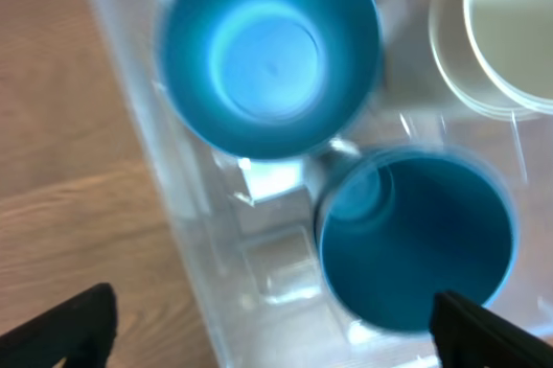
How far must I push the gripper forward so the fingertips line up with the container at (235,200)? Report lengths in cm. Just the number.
24.6
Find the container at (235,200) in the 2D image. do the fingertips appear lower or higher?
lower
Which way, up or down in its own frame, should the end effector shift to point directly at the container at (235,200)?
down
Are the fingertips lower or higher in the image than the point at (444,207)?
lower
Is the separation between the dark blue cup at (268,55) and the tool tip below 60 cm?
yes
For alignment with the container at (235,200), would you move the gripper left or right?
left
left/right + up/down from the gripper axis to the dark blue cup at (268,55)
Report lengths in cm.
0.9 to the left, then 3.8 up
